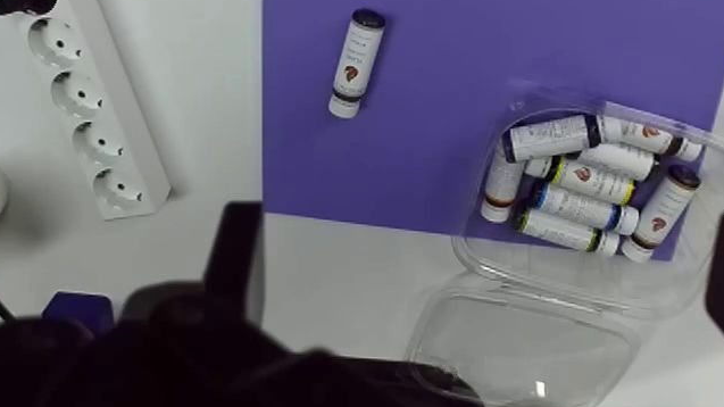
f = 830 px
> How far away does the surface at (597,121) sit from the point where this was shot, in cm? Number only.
56.4
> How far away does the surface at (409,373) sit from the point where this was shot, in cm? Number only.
74.9
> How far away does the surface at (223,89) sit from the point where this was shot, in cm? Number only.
63.2
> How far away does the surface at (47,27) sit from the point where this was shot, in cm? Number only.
59.7
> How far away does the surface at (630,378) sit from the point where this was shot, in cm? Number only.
74.0
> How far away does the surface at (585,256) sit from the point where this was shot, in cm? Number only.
66.8
